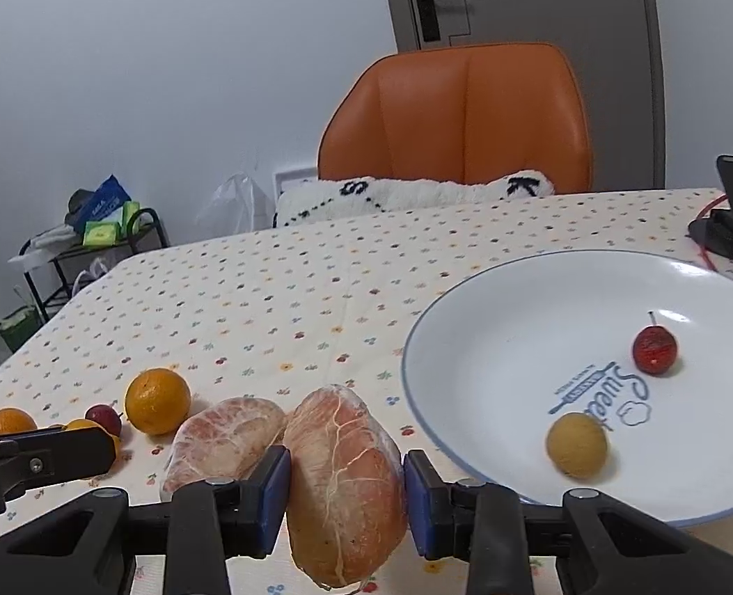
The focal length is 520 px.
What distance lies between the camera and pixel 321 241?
0.51 m

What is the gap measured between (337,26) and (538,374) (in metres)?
1.58

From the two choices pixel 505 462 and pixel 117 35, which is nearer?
pixel 505 462

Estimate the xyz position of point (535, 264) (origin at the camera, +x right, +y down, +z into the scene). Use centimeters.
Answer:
(10.3, -2.1, 30.4)

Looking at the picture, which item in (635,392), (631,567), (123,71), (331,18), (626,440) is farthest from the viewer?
(123,71)

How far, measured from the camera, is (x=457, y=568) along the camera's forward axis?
177mm

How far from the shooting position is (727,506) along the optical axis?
0.13 metres

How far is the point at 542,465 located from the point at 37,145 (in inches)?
89.31

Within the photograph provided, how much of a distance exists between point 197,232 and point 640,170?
1.67 m

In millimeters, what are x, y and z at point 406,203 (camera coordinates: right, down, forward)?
(60, -142, 774)

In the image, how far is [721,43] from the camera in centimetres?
101.1

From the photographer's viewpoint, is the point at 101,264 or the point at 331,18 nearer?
the point at 331,18

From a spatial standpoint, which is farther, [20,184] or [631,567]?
[20,184]

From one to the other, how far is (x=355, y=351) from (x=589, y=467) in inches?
6.72

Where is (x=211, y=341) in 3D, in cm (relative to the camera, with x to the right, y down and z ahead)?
(-11.3, 3.1, 36.8)

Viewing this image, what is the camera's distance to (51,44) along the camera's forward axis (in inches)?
62.57

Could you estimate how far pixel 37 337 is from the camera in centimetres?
44.2

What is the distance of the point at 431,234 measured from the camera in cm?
47.8

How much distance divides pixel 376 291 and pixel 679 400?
9.13 inches

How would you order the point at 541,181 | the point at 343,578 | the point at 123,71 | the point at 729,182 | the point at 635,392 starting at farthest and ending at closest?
the point at 123,71 > the point at 541,181 > the point at 729,182 > the point at 635,392 > the point at 343,578

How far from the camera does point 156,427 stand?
10.53 inches

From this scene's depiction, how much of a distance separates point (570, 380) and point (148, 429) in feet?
0.76

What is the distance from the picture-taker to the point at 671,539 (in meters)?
0.07
